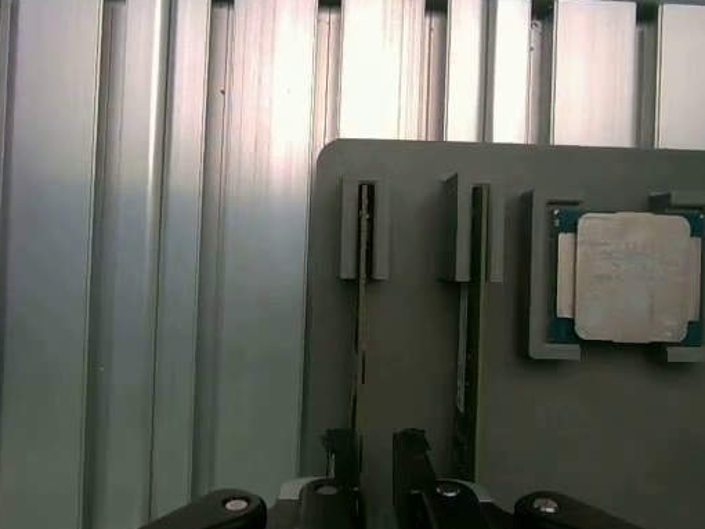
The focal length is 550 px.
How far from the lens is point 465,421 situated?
182mm

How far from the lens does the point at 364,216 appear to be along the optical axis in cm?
16.9

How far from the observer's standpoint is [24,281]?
0.194m

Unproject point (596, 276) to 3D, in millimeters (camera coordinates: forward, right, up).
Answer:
(183, 81, -4)

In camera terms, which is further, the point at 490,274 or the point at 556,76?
the point at 556,76

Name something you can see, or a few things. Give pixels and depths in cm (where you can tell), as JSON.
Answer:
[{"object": "thin board", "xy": [466, 321], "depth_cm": 18.2}, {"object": "ram", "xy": [364, 278]}, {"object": "square silver processor chip", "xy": [635, 275], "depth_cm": 18.4}]

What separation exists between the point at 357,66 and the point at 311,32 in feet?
0.070

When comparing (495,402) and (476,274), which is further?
(495,402)

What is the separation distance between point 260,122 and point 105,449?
133mm

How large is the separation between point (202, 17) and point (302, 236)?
0.090m

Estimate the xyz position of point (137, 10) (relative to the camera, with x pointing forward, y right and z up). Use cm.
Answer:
(19.8, -8.0, 9.5)

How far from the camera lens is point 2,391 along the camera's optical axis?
0.194 meters

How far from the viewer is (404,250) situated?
0.637 ft

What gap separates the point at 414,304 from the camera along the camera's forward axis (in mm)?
194

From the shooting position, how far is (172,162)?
19.8 centimetres

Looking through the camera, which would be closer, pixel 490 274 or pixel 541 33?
pixel 490 274

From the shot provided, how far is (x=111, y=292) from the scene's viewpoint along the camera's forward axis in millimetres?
197

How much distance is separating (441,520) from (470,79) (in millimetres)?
162
